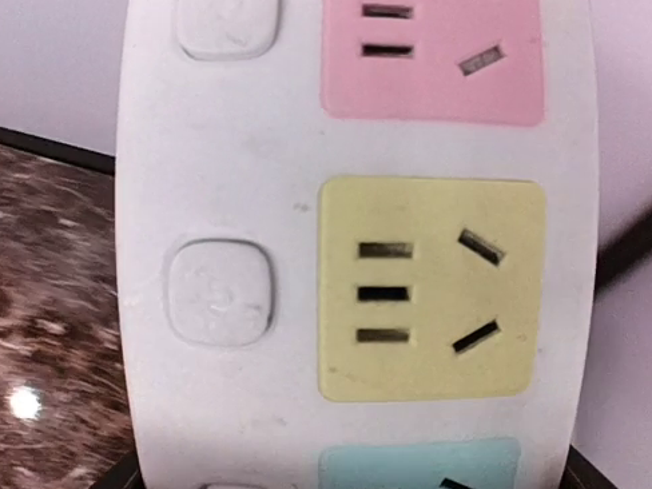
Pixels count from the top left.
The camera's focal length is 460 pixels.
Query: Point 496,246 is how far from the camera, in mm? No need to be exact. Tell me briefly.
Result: In camera coordinates, point 496,246 has a depth of 64 millimeters.
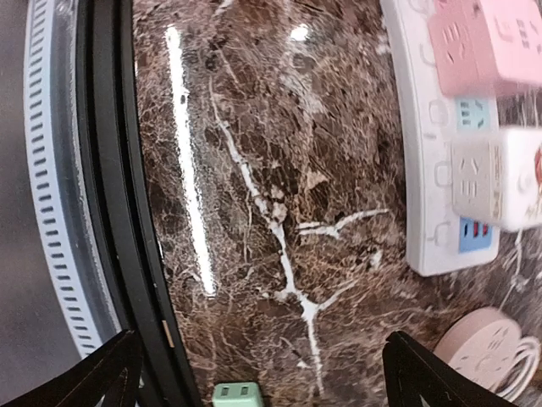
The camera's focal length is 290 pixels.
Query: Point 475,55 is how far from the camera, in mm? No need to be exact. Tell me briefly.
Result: In camera coordinates, point 475,55 has a depth of 115 millimeters.
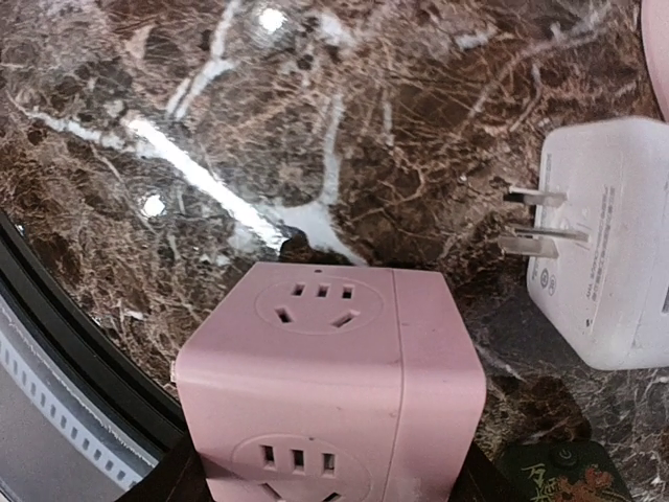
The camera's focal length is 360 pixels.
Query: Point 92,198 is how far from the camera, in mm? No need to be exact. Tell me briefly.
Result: In camera coordinates, point 92,198 has a depth of 136 millimeters.
